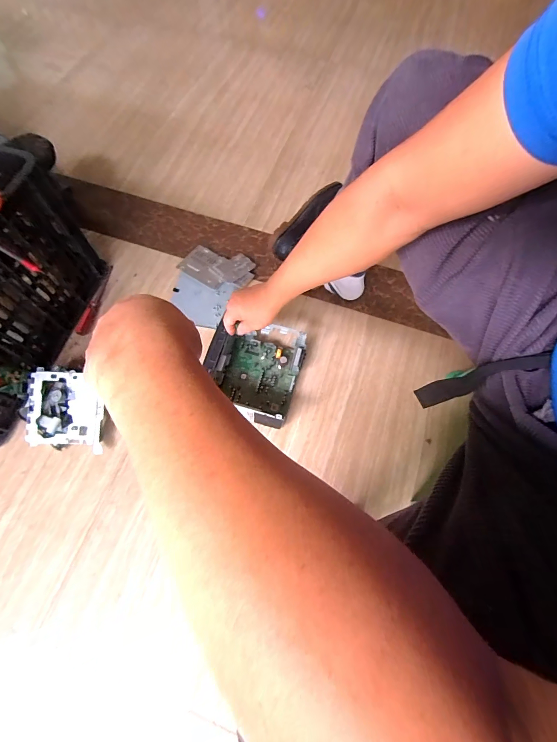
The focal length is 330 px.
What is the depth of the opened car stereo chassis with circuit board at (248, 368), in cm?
66.0
